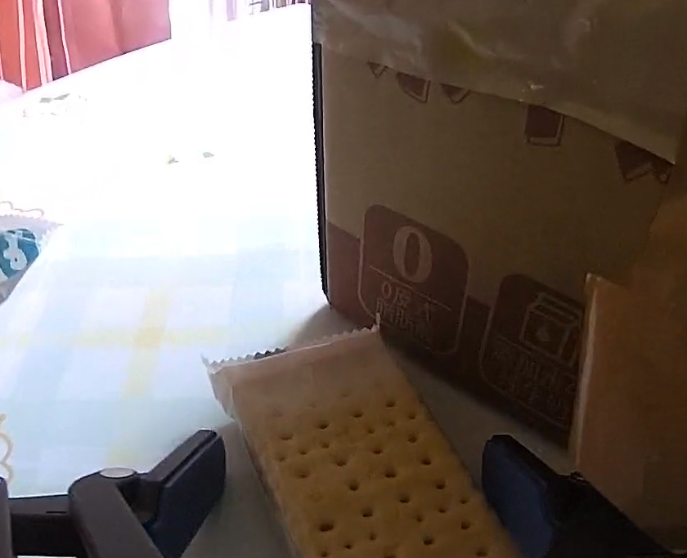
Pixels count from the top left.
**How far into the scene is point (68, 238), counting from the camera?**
25.3 centimeters

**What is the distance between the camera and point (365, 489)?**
12.5 centimeters

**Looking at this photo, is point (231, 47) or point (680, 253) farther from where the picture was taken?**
point (231, 47)

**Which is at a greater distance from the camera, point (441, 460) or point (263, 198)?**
point (263, 198)

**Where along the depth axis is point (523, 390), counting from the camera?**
16.5 centimeters

